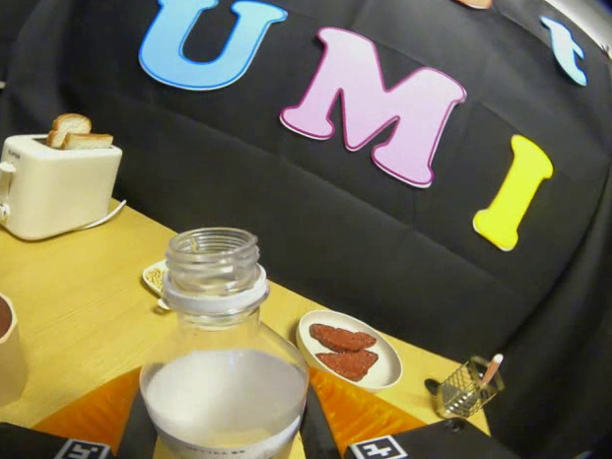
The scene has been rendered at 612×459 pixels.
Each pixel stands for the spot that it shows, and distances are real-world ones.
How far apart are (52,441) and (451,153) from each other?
723 mm

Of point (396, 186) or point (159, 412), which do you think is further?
point (396, 186)

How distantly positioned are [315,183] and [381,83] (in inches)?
11.09

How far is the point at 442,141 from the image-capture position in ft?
1.996

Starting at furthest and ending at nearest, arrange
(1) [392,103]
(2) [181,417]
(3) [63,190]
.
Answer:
1. (1) [392,103]
2. (3) [63,190]
3. (2) [181,417]

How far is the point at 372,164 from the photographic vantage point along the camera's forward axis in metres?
0.628

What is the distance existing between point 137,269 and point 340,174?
430 millimetres

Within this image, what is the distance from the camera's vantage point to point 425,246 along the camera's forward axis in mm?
656

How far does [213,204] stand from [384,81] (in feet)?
1.561

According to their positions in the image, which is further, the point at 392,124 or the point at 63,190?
the point at 392,124

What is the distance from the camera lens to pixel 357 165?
0.631m

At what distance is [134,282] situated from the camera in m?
0.428

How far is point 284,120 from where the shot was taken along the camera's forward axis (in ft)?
2.037

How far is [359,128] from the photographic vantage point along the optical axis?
61.4 cm

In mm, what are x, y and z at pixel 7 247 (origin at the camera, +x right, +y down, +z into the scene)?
(-446, 30, 334)

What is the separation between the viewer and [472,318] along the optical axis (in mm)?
684

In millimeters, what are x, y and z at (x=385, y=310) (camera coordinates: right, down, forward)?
(186, 204, 691)

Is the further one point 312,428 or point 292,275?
point 292,275

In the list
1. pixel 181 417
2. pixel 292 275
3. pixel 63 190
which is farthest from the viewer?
pixel 292 275

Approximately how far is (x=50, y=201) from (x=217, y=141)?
0.369 m

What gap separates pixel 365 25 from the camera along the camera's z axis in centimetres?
55.9

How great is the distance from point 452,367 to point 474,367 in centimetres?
18.4

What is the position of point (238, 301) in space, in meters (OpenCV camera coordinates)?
(-0.019, 0.024, 0.089)
